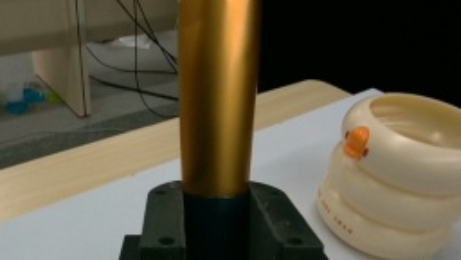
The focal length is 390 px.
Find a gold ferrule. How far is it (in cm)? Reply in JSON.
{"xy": [220, 11], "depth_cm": 7.6}
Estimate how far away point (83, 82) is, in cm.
167.6
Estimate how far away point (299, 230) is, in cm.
7.5
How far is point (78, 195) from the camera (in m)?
0.333
